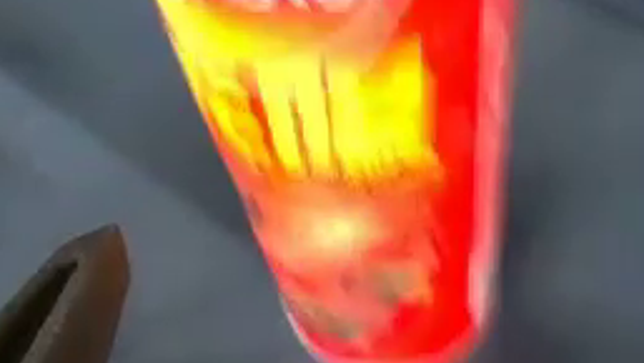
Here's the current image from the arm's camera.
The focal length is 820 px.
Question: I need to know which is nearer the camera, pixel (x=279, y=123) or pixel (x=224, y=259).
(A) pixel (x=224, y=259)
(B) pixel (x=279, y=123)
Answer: B

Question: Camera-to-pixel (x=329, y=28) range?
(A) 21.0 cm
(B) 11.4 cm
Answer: B

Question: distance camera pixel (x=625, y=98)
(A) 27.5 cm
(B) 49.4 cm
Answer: A

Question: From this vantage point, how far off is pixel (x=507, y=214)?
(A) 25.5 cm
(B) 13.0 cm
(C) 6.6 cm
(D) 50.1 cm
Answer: A

